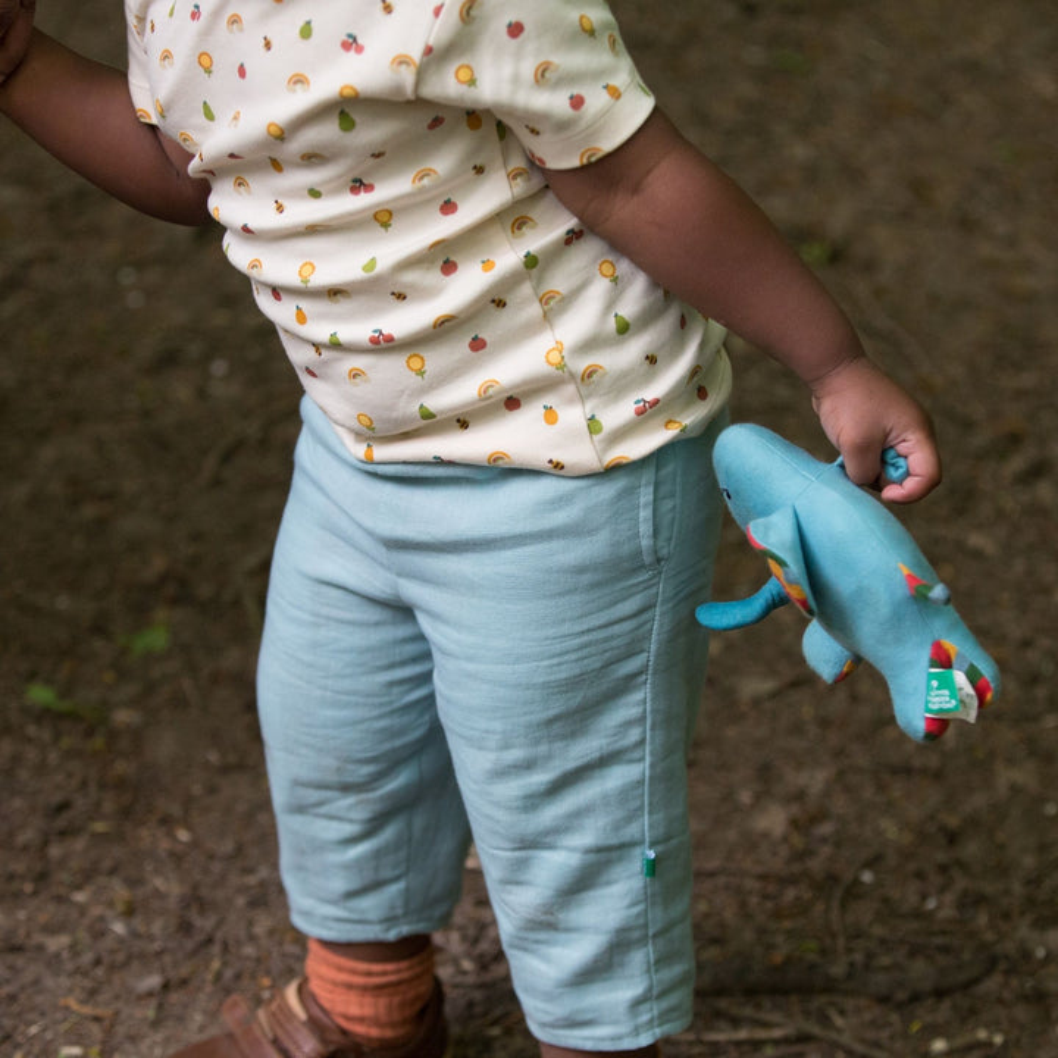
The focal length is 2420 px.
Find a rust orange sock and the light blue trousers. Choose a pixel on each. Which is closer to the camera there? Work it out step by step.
Rust orange sock: at (371, 992), depth ≈ 149.8 cm
Light blue trousers: at (497, 714), depth ≈ 128.5 cm
Depths: 128.5 < 149.8
Answer: light blue trousers
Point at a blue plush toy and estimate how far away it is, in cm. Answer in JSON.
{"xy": [850, 579], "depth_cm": 115.9}
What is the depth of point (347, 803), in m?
1.414
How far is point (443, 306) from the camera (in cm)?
118.4
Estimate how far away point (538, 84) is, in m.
1.116
